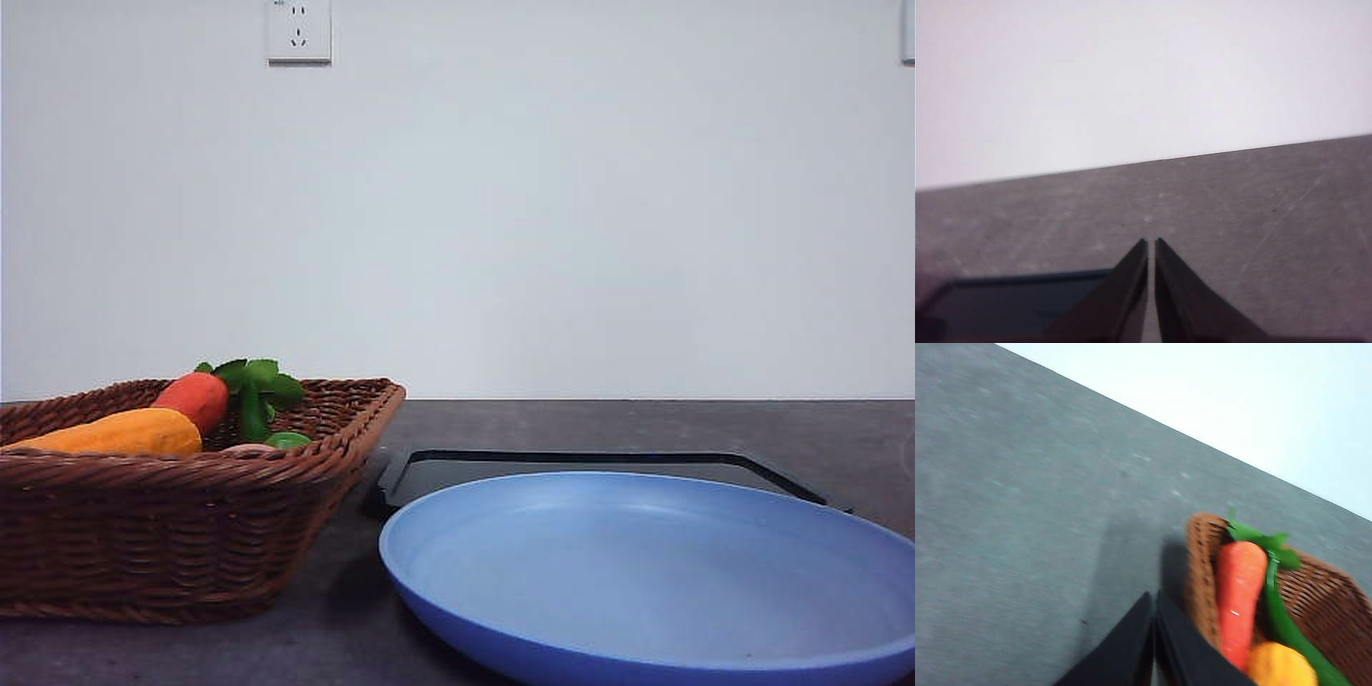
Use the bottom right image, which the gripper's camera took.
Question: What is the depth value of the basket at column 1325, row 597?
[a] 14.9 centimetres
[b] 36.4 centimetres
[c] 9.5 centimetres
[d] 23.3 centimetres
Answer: b

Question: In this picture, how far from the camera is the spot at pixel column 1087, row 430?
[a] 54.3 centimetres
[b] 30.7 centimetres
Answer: a

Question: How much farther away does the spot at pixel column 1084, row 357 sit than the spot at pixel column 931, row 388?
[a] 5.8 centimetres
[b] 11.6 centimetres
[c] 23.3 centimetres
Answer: c

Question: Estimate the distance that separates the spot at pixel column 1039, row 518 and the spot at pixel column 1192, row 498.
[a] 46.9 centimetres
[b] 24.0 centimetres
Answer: b

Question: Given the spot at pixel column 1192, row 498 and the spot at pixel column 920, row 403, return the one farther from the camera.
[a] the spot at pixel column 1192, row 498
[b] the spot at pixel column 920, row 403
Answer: a

